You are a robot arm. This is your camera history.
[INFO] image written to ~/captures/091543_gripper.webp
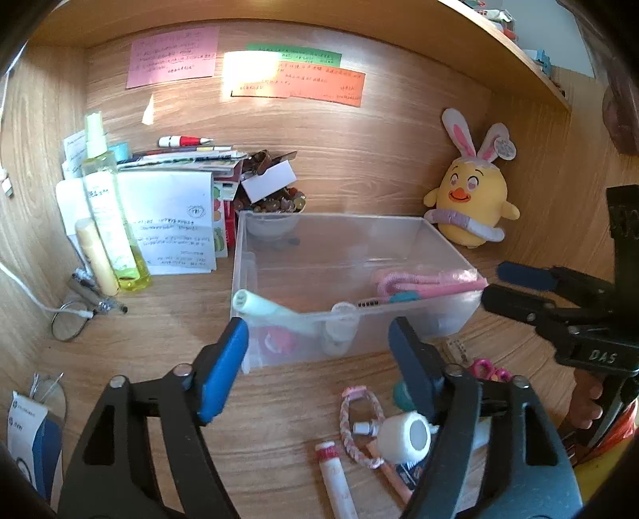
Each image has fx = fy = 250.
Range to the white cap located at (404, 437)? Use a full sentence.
The white cap located at (404, 437) is at a depth of 12.2 centimeters.

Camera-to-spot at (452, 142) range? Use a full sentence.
The scene depth at the spot at (452, 142) is 42.5 centimeters.

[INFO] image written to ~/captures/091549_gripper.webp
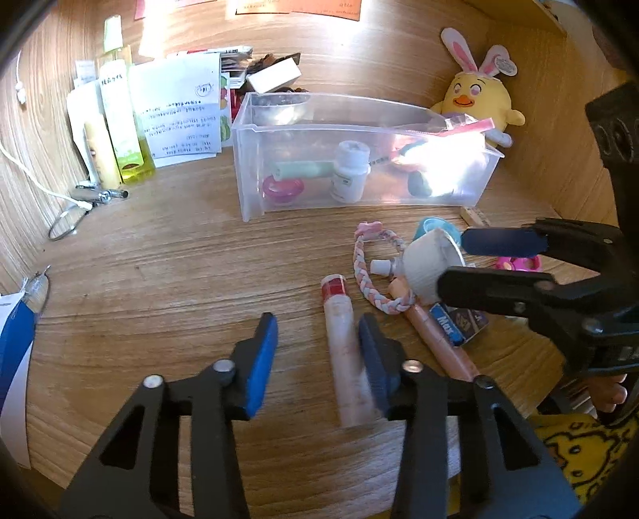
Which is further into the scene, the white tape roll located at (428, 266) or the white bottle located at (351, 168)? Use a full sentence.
Of the white tape roll located at (428, 266) and the white bottle located at (351, 168), the more distant from the viewpoint is the white bottle.

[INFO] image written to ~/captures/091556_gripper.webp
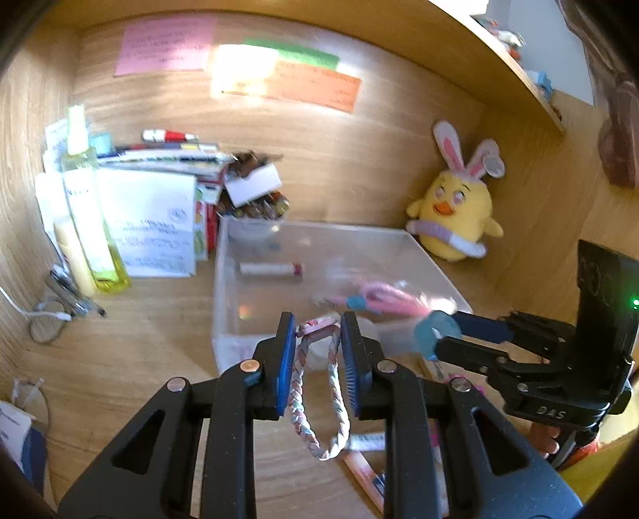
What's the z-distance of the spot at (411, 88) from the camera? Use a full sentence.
The image puts the spot at (411, 88) at a depth of 33.7 centimeters.

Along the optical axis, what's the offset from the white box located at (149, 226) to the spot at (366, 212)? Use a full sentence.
Behind the white box located at (149, 226), at a greater camera distance, sits the spot at (366, 212), by 27.2 centimeters.

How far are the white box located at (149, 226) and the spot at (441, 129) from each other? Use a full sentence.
The white box located at (149, 226) and the spot at (441, 129) are 50.3 centimeters apart.

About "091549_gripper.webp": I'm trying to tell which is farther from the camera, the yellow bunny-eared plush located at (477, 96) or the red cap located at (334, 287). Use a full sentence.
Of the yellow bunny-eared plush located at (477, 96) and the red cap located at (334, 287), the camera is farther from the yellow bunny-eared plush.

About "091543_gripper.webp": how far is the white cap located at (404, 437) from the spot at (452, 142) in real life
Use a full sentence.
The spot at (452, 142) and the white cap located at (404, 437) are 52.7 centimeters apart.

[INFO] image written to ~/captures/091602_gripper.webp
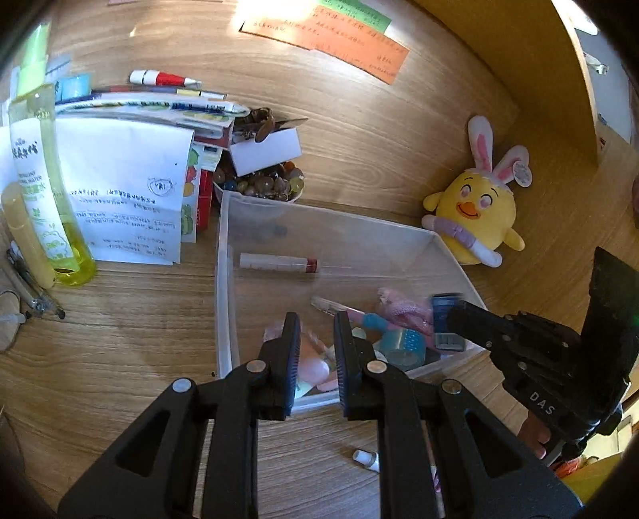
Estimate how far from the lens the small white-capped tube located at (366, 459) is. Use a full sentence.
The small white-capped tube located at (366, 459) appears at a camera distance of 13.4 centimeters.

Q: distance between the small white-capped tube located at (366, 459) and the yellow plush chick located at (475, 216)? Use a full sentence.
The segment joining the small white-capped tube located at (366, 459) and the yellow plush chick located at (475, 216) has a length of 37.9 centimeters.

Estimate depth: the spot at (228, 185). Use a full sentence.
The camera is separated from the spot at (228, 185) by 22.6 centimeters.

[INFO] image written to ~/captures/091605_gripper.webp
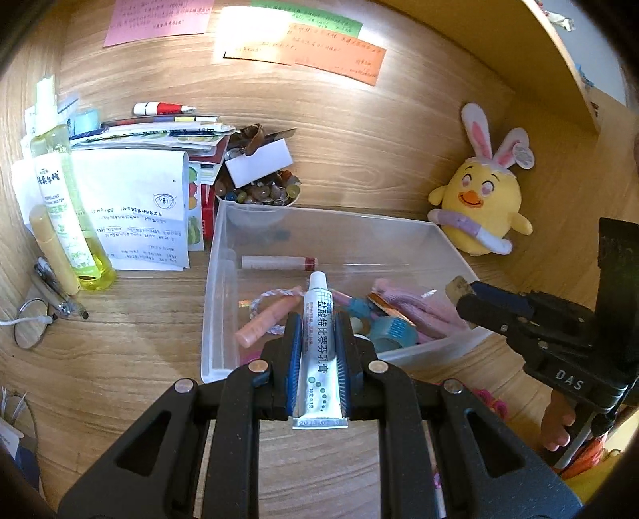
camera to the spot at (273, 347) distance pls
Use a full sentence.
Along the camera's viewing axis, the spot at (273, 347) is 9.3 centimeters out.

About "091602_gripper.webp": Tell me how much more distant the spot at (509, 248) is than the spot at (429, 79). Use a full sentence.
The spot at (509, 248) is farther from the camera than the spot at (429, 79) by 12.4 centimeters.

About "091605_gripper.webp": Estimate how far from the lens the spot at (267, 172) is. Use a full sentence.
The spot at (267, 172) appears at a camera distance of 26.1 centimeters.

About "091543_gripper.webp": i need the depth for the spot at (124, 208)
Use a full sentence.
The camera is separated from the spot at (124, 208) by 19.7 centimeters.

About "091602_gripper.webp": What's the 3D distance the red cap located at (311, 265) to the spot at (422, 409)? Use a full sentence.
The distance of the red cap located at (311, 265) from the spot at (422, 409) is about 19.5 centimeters.

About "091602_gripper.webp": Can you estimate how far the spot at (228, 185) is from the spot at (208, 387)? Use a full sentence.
The vector from the spot at (208, 387) to the spot at (228, 185) has a length of 20.2 centimeters.

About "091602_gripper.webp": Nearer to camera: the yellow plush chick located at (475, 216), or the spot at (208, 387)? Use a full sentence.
Of the yellow plush chick located at (475, 216) and the spot at (208, 387), the one in front from the camera's view is the spot at (208, 387).

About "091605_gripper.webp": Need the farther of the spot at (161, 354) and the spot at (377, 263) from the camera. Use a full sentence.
Comparing how far the spot at (161, 354) and the spot at (377, 263) are from the camera, the farther is the spot at (377, 263).

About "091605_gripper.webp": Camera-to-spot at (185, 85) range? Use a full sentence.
The distance from the camera to the spot at (185, 85) is 21.1 centimeters.

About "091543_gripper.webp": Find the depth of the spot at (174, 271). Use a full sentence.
The image puts the spot at (174, 271) at a depth of 28.1 centimeters.

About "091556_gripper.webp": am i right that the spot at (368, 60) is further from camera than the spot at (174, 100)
yep

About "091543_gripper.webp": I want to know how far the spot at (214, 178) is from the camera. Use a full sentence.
From where the picture was taken, the spot at (214, 178) is about 25.7 centimeters away.

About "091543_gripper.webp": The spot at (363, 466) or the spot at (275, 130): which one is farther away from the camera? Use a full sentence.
Of the pair the spot at (363, 466) and the spot at (275, 130), the one farther out is the spot at (275, 130).

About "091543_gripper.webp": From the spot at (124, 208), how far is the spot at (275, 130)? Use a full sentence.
The spot at (124, 208) and the spot at (275, 130) are 25.0 centimeters apart.

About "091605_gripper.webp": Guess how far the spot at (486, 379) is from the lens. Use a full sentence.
Measured from the camera, the spot at (486, 379) is 21.2 centimeters away.

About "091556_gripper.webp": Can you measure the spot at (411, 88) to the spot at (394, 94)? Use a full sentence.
Going straight from the spot at (411, 88) to the spot at (394, 94) covers 4.0 centimeters.

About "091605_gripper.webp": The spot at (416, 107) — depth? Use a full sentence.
Relative to the camera, the spot at (416, 107) sits at a depth of 31.3 centimeters.

